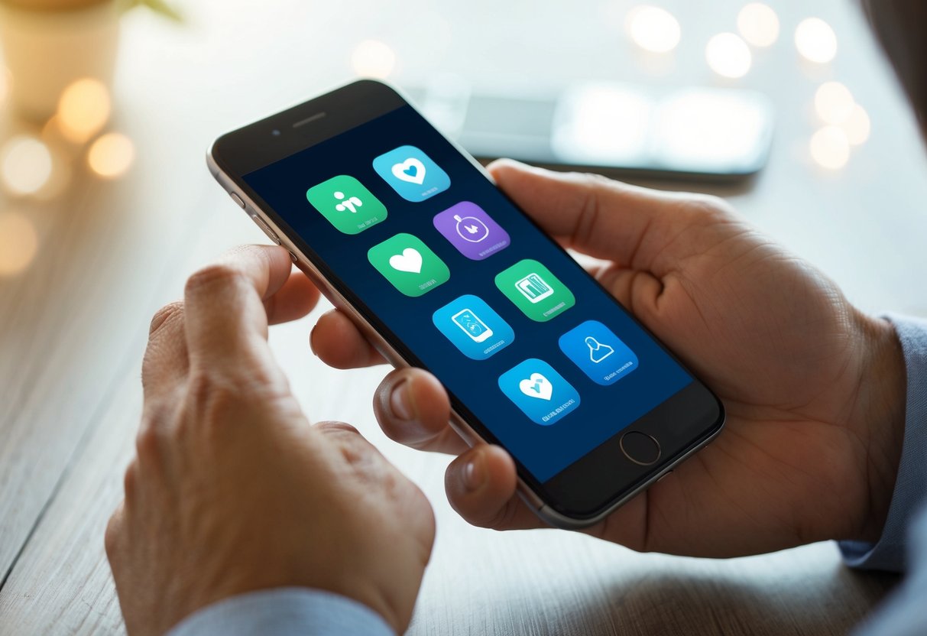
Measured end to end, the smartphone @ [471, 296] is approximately 0.130 m.
